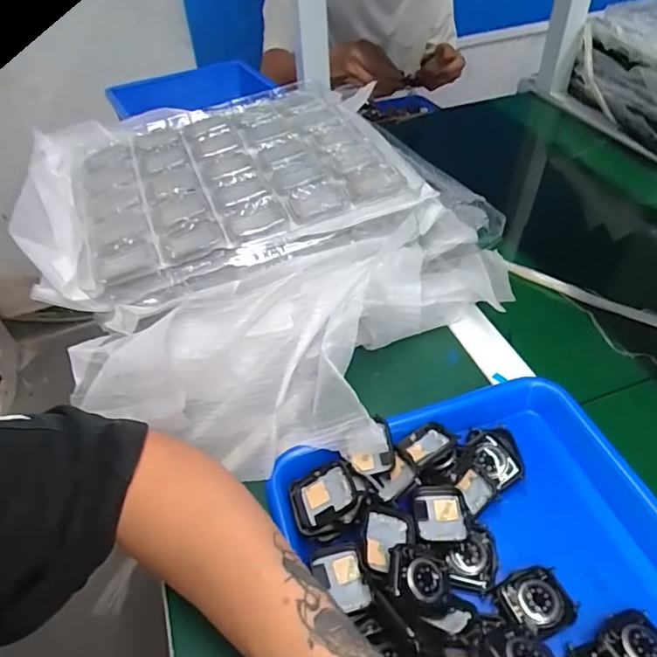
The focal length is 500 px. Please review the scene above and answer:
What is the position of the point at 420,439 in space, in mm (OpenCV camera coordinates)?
(73, 87, 397)

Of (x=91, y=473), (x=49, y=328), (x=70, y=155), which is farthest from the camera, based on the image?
(x=49, y=328)

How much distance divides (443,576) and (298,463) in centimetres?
12.4

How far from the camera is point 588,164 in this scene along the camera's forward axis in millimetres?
834

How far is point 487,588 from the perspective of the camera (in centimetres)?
32.7

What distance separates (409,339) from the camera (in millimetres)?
489

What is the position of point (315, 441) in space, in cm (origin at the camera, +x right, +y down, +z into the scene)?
(-1.0, 8.7, 38.9)

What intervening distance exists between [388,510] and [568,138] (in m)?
0.799

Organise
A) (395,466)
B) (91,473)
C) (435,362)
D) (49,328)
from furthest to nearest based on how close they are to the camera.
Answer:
1. (49,328)
2. (435,362)
3. (395,466)
4. (91,473)

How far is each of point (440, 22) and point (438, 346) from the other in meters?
0.966

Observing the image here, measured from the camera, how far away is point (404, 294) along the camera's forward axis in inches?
15.20

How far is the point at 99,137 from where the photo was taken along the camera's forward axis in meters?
0.570

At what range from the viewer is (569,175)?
0.879m

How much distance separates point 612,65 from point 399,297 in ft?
2.248

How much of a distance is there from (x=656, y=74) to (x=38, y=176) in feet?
2.547

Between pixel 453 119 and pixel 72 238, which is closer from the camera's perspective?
pixel 72 238

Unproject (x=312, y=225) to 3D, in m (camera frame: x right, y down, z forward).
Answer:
(-0.013, -0.085, 0.418)

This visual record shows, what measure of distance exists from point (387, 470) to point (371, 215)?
21.0 cm

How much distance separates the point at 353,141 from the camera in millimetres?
511

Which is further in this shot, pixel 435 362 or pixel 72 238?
pixel 435 362

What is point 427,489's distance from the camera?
367 mm

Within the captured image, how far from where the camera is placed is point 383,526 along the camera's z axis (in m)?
0.343

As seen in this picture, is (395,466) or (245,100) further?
(245,100)
